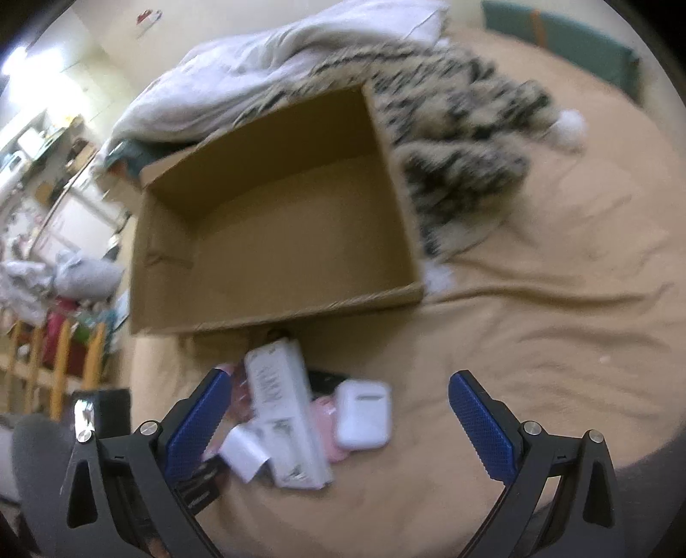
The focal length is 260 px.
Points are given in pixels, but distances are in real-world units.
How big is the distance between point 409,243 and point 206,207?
0.30m

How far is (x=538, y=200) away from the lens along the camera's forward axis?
218mm

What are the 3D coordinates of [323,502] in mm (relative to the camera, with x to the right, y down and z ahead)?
(-15, 173, 174)

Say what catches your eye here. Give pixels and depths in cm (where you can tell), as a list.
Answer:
- patterned fuzzy blanket (463, 142): 21.1 cm
- white earbud case (365, 414): 18.1 cm
- green cushion (570, 34)
- remote (287, 412): 18.2 cm
- wooden rail (59, 356)
- white duvet (279, 59)

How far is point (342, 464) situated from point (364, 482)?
0.02 metres

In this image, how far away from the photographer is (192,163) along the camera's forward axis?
0.747 ft

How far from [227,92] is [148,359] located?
1.865ft

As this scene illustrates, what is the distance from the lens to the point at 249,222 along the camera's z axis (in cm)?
30.3

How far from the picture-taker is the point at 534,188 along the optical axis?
0.740 ft

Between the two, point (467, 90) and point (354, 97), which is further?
point (467, 90)

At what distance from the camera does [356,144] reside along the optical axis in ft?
0.81

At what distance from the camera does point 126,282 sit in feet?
4.61

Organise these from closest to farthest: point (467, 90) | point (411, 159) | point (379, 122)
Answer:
point (379, 122) → point (411, 159) → point (467, 90)

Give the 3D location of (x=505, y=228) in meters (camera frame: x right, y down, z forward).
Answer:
(0.169, -0.072, 0.226)

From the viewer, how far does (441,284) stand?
223 mm

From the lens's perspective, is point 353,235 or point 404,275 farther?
point 353,235

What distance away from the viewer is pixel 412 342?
213mm

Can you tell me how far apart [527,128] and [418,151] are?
231 mm
